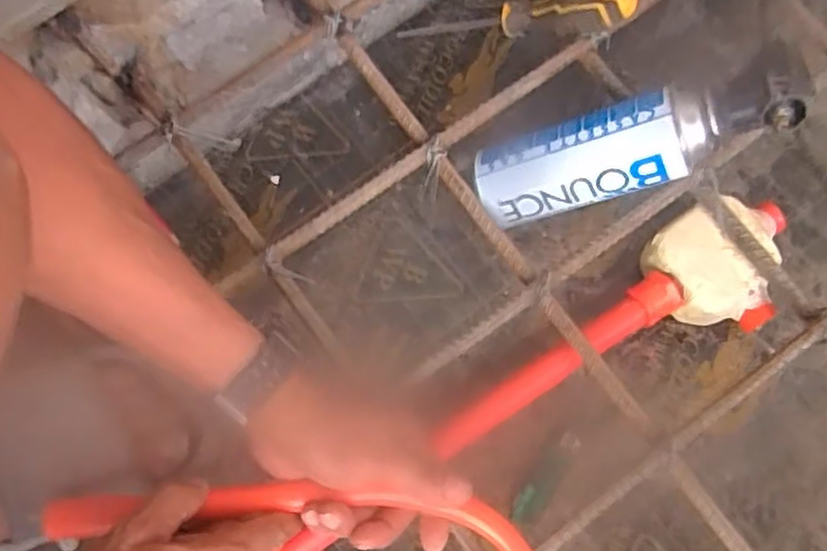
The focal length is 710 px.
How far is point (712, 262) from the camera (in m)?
0.54
